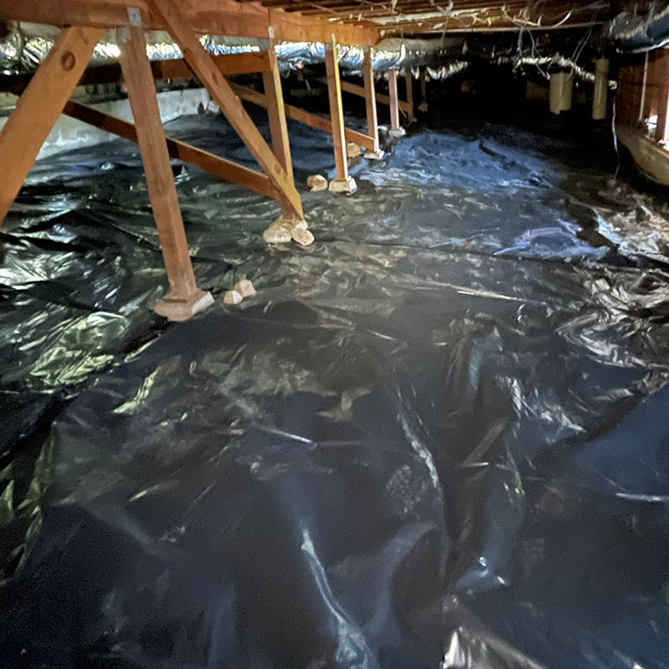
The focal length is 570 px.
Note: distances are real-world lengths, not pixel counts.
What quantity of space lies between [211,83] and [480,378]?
198 centimetres

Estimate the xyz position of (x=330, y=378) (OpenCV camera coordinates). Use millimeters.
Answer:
(-8, 171, 2204)

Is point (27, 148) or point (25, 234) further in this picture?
point (25, 234)

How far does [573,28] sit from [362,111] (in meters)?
3.75

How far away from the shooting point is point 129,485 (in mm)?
1783

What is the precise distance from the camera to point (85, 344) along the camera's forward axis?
2.65 meters

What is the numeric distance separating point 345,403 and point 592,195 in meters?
3.67

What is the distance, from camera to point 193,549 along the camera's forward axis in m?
1.54

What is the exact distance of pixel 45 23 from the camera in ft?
6.53

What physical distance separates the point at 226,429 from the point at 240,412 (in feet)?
0.33

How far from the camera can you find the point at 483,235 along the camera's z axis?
3.78 meters

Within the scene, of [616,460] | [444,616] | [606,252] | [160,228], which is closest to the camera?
[444,616]

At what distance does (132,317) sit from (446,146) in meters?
5.01

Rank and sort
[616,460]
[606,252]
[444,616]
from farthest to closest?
[606,252]
[616,460]
[444,616]

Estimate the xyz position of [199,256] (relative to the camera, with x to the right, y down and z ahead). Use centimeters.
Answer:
(-82, -48, 362)

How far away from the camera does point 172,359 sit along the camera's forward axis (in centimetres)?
242

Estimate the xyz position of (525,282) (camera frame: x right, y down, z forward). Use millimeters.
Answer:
(1019, -277, 2934)

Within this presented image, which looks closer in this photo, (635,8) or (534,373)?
(534,373)

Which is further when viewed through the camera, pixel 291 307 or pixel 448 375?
pixel 291 307

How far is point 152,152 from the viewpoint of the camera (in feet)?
8.59

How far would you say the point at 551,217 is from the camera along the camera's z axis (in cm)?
406

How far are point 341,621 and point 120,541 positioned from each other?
66 centimetres

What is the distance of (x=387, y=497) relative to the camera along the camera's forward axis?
5.34 feet
